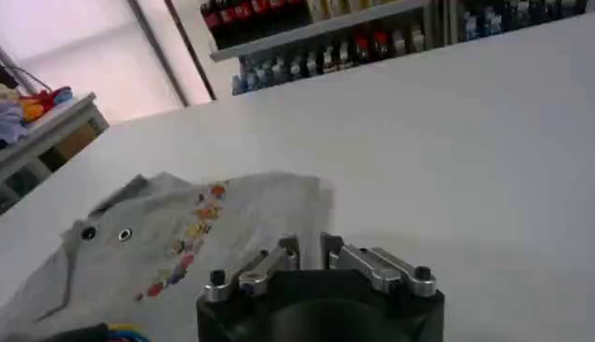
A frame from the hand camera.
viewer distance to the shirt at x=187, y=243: 31 centimetres
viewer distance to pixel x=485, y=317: 18 centimetres
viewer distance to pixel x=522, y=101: 33 centimetres
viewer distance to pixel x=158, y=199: 37 centimetres
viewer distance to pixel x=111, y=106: 239 centimetres
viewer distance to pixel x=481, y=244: 22 centimetres
